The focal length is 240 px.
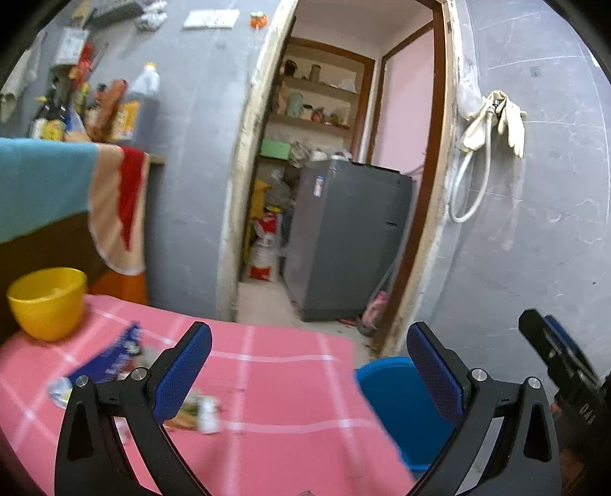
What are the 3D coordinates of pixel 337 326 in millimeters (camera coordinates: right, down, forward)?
(167, 380, 1238)

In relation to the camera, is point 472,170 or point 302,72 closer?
point 472,170

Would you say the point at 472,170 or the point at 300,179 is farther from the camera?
the point at 300,179

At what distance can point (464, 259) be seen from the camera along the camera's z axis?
748mm

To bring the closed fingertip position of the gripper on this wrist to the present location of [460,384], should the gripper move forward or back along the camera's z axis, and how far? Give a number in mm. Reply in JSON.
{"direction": "back", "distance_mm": 73}

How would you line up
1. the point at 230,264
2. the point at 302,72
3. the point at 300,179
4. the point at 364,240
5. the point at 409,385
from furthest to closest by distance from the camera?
the point at 302,72 > the point at 300,179 > the point at 364,240 > the point at 230,264 > the point at 409,385

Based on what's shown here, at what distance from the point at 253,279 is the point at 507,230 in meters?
1.503

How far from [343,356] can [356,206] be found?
0.877m

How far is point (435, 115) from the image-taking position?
0.729 m

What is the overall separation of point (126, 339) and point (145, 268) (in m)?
0.551

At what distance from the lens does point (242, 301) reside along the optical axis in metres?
1.320

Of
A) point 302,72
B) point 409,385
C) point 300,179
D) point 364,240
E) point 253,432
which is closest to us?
point 253,432

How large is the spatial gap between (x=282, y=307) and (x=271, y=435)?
1.185 m

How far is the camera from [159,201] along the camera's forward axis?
1.843ft

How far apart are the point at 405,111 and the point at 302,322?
1458mm

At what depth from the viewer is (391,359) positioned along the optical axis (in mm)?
417

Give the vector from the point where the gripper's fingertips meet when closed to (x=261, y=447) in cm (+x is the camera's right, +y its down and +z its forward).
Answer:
(-3.9, 13.1, 2.1)

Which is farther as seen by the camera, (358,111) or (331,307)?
(358,111)

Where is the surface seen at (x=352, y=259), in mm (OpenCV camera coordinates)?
(231, 10, 1160)

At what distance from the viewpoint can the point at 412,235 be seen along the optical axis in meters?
0.886

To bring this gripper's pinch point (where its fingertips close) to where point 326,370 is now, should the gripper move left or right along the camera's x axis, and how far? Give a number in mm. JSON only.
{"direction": "right", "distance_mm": 24}

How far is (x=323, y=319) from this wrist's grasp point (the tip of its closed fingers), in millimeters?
1171

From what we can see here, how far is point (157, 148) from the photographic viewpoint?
51.2cm

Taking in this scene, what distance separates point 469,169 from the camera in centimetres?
70.4

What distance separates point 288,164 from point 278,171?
15.2cm

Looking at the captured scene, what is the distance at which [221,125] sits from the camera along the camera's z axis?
1.766 ft

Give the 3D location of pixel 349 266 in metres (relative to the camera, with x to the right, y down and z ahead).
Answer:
(0.219, 0.044, 1.171)
